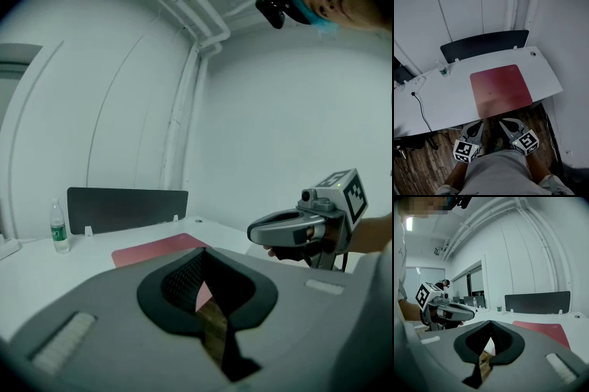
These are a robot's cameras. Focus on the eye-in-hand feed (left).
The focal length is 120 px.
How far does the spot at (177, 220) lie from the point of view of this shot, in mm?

The spot at (177, 220) sits about 911 millimetres away.

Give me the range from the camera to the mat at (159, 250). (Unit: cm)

It's 50.7 centimetres away.

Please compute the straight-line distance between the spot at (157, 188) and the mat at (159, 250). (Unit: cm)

Roughly 51.3 centimetres.

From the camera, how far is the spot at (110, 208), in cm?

I'd say 54.0 centimetres.

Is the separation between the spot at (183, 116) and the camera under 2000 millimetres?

yes

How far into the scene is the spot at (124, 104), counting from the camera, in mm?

Roughly 554 millimetres.

